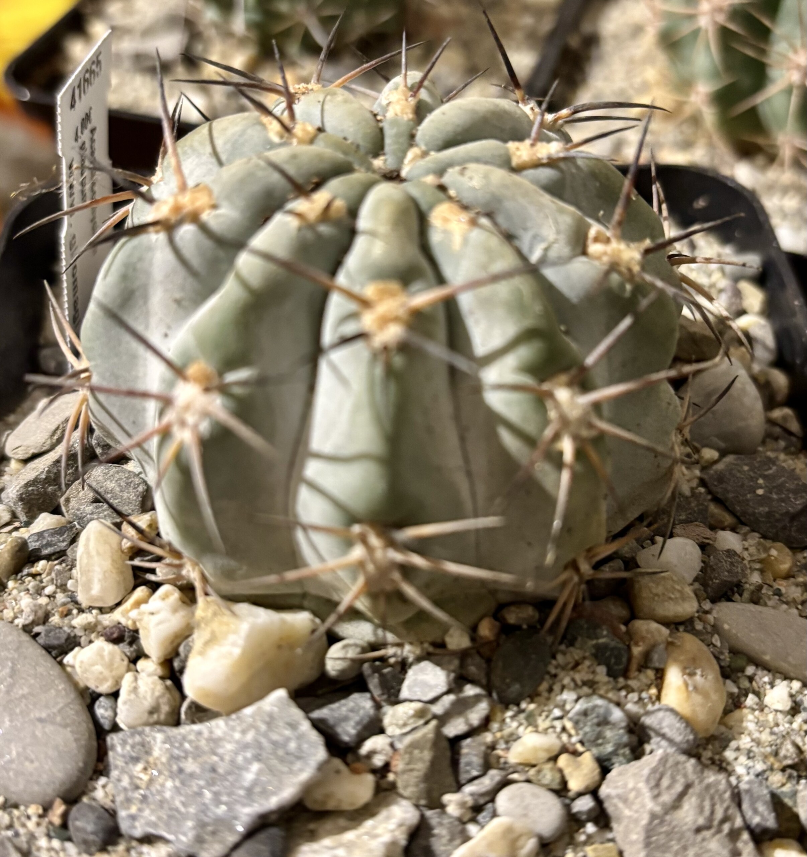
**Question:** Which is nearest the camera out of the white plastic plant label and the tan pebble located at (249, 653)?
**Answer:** The tan pebble.

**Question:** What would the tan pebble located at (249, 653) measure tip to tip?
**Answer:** ~16 mm.

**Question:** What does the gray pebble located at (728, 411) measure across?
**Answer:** ~10 mm.

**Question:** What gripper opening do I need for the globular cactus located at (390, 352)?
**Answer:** ~62 mm.

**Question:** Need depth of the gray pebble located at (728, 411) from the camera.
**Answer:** ~187 mm.

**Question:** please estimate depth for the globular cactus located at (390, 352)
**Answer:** ~131 mm.

